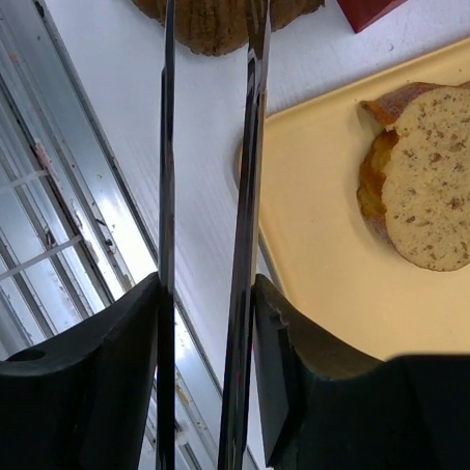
1. Someone directly in front of the camera, looking back at it, wants to face the yellow tray seen at (388, 306). Should they turn right or left?
a: left
b: right
a
2. Starting from the centre of the picture, which direction leads away from the yellow tray seen at (388, 306), right or left?
a: right
b: left
b
